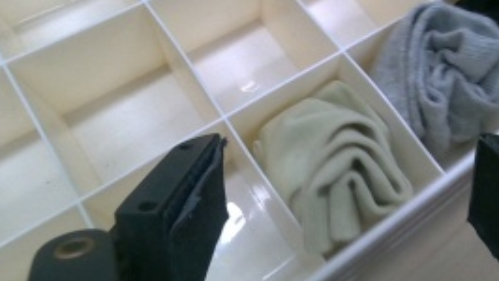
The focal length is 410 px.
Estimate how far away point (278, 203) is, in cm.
14.6
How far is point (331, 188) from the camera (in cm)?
13.0
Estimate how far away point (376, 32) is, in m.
0.175
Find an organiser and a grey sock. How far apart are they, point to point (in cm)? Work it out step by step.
Organiser: at (126, 30), depth: about 17.4 cm
Grey sock: at (449, 60), depth: about 15.5 cm
Gap across the image: about 13.3 cm
Depth gap = 17.4 - 15.5 = 1.9 cm
Distance = sqrt(gap across the image^2 + depth gap^2) = sqrt(13.3^2 + 1.9^2) = 13.4 cm
